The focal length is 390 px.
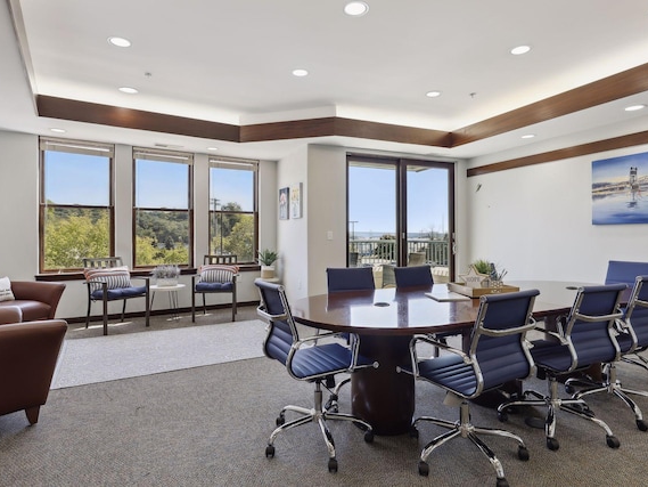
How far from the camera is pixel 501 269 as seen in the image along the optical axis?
20.2 feet

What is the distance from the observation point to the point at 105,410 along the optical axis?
2698mm

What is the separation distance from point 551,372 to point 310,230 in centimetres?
362

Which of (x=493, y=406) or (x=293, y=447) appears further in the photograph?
(x=493, y=406)

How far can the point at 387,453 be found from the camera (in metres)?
2.17

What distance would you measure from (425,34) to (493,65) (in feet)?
3.29

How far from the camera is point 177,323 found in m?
5.33

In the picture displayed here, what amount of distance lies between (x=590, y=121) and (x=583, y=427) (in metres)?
3.54

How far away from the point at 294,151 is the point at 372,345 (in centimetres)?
414

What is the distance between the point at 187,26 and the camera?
300cm

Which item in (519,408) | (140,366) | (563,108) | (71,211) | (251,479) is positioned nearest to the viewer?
(251,479)

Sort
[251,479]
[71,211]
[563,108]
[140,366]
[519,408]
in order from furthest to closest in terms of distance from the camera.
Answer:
[71,211]
[563,108]
[140,366]
[519,408]
[251,479]

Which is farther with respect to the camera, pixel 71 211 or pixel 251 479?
pixel 71 211

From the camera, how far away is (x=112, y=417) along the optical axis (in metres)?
2.58

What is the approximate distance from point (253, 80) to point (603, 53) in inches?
129

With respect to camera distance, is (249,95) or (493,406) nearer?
(493,406)

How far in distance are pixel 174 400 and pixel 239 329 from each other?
2.15 metres

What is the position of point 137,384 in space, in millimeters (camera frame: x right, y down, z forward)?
(-1535, 1160, 3148)

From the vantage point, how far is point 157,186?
5943mm

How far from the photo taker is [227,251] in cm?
647

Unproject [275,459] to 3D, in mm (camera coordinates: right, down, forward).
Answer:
(-268, 1174, 2108)

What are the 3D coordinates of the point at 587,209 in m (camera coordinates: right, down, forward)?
(3.30, -0.43, 4.94)

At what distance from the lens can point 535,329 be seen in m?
2.10
